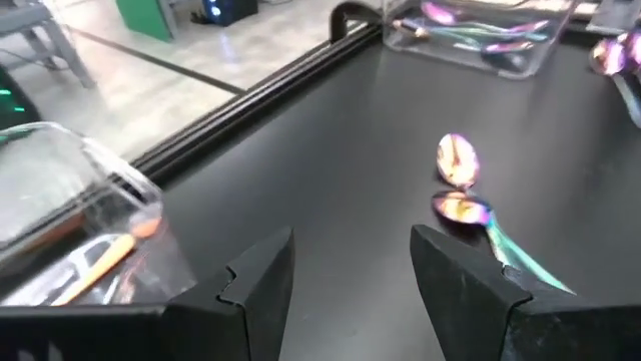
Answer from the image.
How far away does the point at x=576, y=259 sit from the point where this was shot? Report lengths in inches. 9.2 inches
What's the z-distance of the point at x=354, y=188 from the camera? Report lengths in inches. 11.9 inches
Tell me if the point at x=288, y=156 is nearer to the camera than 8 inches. No
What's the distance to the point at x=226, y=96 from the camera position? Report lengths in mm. 2002 millimeters
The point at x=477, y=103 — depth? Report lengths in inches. 15.0 inches
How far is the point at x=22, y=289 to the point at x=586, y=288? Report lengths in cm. 40.3 centimeters
